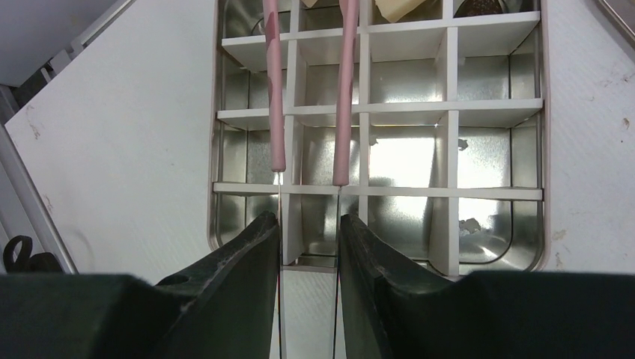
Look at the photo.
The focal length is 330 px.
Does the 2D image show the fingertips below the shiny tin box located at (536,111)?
Yes.
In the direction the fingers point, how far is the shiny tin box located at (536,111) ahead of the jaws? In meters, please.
Approx. 0.050 meters.
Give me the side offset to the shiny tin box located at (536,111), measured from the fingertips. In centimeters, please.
Approximately 11.7 centimeters to the right.
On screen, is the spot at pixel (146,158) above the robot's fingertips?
Yes.
